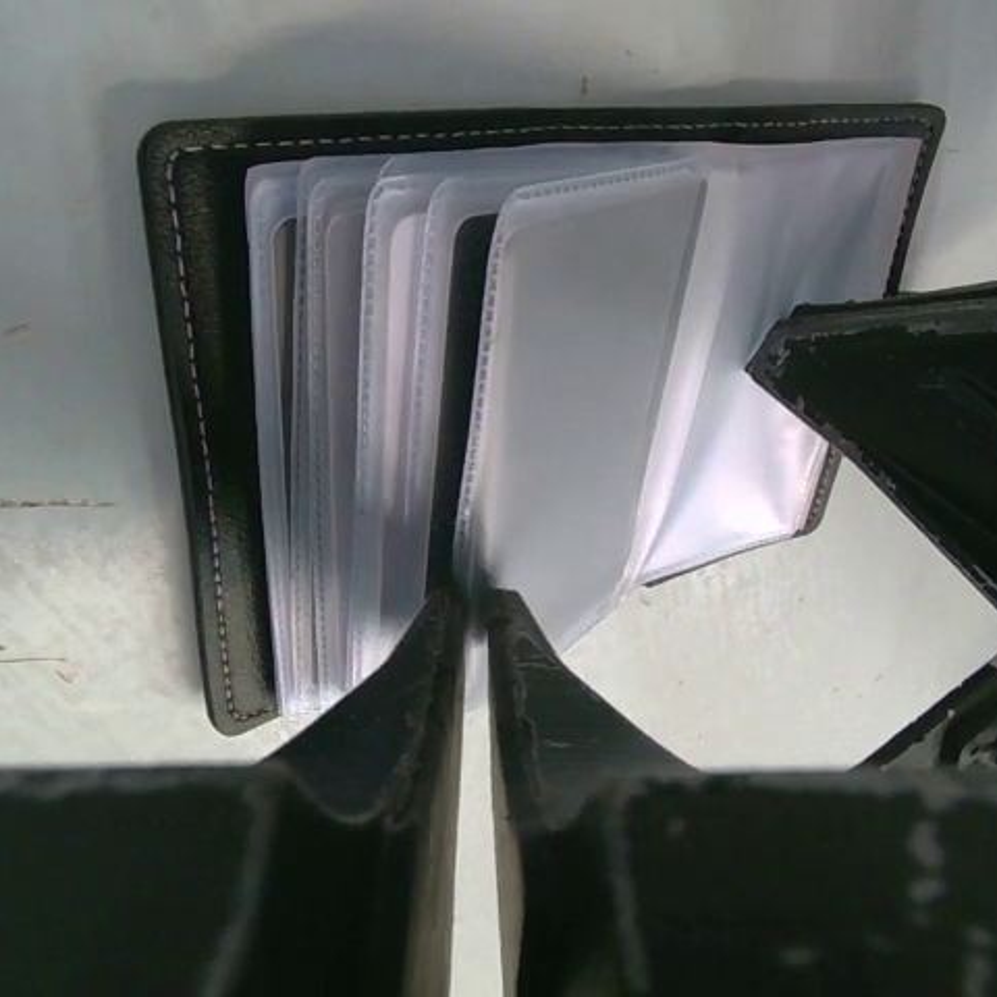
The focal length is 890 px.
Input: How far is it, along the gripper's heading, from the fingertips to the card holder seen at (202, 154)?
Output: 1.0 inches
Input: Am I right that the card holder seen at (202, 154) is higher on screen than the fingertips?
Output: yes
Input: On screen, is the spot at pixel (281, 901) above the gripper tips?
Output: no
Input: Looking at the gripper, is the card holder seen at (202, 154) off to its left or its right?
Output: left
